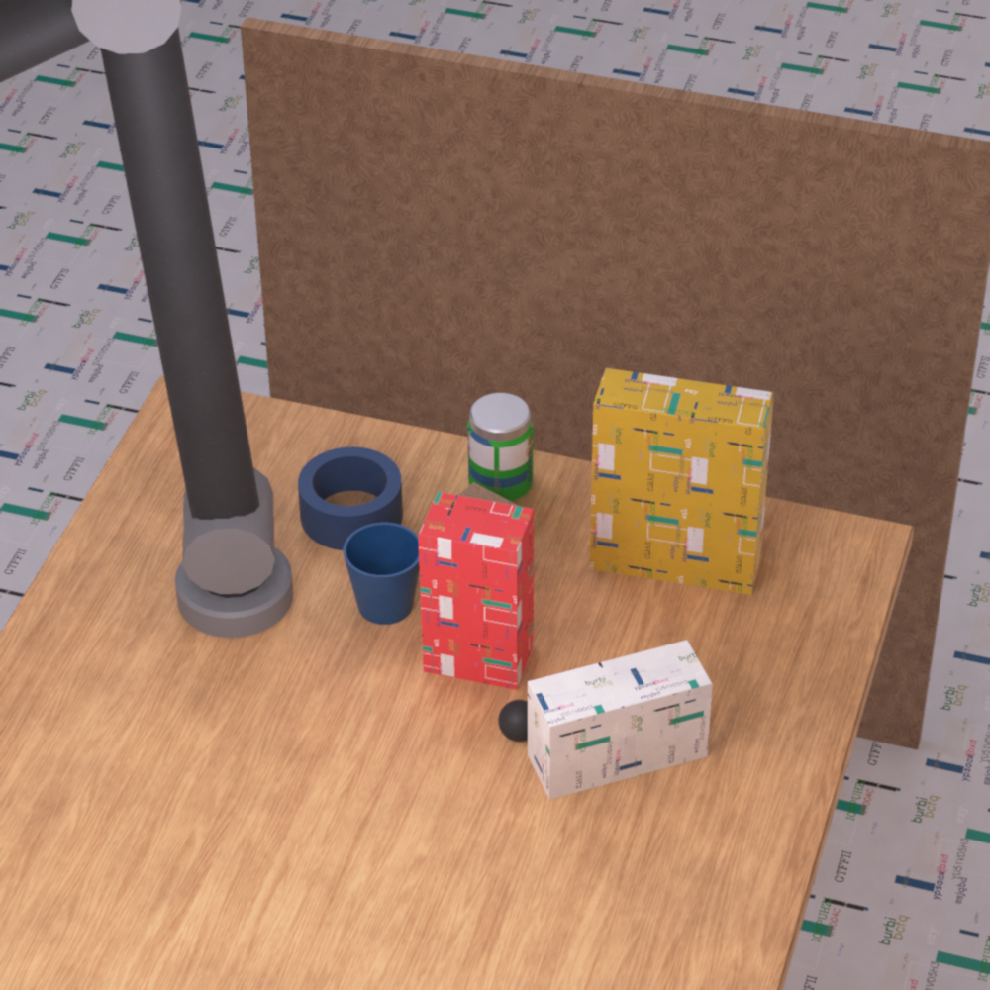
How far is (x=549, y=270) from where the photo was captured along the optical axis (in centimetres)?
314.2

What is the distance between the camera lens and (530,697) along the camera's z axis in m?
2.51

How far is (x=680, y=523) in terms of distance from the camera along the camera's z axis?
2.69 meters

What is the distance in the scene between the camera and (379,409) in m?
3.37

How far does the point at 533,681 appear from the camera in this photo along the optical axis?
2.51 metres

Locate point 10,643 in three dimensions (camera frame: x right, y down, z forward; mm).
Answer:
(-475, 146, 2689)

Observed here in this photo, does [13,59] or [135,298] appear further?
[135,298]

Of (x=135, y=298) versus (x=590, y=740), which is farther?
(x=135, y=298)

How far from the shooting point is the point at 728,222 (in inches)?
118.93

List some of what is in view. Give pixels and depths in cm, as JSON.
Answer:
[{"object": "ball", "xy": [514, 720], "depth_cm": 256.2}, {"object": "box", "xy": [679, 479], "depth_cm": 265.2}]

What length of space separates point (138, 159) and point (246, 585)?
496 mm

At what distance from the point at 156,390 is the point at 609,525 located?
1.847 ft

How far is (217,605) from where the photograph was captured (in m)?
2.68

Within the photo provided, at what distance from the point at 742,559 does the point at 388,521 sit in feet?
1.19

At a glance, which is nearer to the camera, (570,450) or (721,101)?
(721,101)

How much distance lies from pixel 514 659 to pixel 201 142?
2.06 meters

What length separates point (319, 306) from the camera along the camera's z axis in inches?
129.37

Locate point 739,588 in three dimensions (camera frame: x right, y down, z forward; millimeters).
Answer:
(243, 93, 2730)
